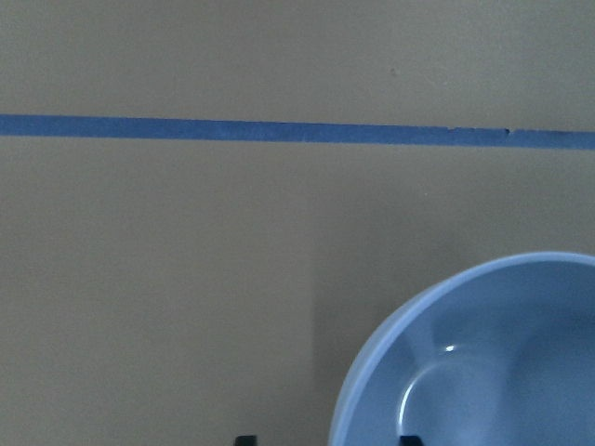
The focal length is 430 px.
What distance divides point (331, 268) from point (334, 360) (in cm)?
4.2

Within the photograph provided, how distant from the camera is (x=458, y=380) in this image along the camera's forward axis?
0.646 ft

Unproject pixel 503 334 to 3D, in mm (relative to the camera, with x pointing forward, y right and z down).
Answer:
(198, 94, 51)

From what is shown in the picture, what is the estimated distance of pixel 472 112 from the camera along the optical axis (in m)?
0.218

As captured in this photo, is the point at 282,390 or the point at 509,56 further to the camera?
the point at 509,56

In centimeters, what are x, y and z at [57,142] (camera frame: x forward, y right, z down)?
(19.5, -10.9, -3.7)

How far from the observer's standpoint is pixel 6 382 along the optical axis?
184mm

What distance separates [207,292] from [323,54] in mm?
128

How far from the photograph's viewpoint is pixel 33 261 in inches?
7.47

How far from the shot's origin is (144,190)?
0.648 ft

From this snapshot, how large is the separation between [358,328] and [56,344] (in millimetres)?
135

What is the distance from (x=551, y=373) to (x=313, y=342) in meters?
0.111

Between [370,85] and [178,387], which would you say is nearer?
[178,387]

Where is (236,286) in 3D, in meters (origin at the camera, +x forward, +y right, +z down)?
(0.198, -0.028, 0.028)

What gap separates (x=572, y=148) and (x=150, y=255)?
21.6 centimetres

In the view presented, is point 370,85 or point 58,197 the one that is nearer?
point 58,197

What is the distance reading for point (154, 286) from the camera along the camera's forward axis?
0.638 feet

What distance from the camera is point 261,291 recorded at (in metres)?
0.199

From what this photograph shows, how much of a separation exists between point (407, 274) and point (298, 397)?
0.076m

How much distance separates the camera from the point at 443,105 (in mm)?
216

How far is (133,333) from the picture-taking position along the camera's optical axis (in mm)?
192
